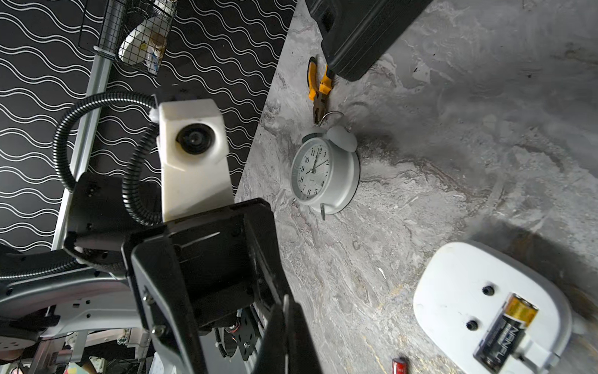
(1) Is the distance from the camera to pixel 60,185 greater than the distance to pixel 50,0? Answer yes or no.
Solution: yes
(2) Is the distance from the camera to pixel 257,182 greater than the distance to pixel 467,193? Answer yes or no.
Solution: yes
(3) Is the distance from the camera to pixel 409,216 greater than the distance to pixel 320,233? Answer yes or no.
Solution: no
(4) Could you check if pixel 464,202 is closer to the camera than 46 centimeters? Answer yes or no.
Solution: yes
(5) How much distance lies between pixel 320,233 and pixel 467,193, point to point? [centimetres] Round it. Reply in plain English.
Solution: The distance is about 22 centimeters.
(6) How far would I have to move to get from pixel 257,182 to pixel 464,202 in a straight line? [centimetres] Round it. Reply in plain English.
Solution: Straight line: 48 centimeters.
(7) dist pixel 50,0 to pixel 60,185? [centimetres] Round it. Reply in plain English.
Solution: Around 38 centimeters.
